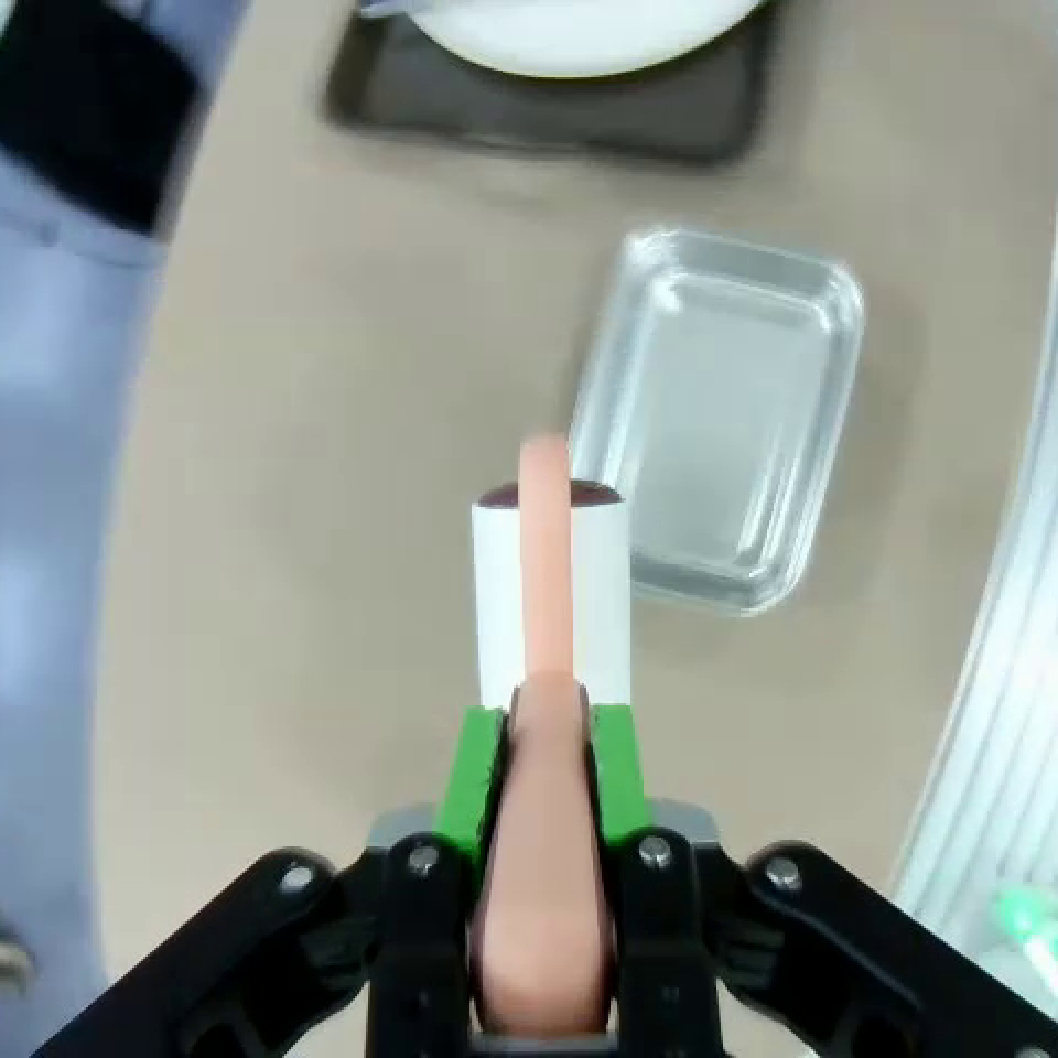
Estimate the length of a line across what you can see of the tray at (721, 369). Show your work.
Actual size ≈ 18.8 cm
Opposite edges: (668, 595), (749, 244)
Size in pixels = √((749 − 668)² + (595 − 244)²) = 360 px
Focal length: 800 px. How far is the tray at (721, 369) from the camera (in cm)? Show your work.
Distance from the camera = focal length × actual size ÷ size in pixels = 800 × 18.8 ÷ 360 = 41.8 cm
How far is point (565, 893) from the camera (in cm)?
10.4
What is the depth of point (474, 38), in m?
0.438
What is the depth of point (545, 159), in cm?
45.7
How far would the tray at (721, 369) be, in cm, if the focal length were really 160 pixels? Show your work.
Distance from the camera = focal length × actual size ÷ size in pixels = 160 × 18.8 ÷ 360 = 8.4 cm
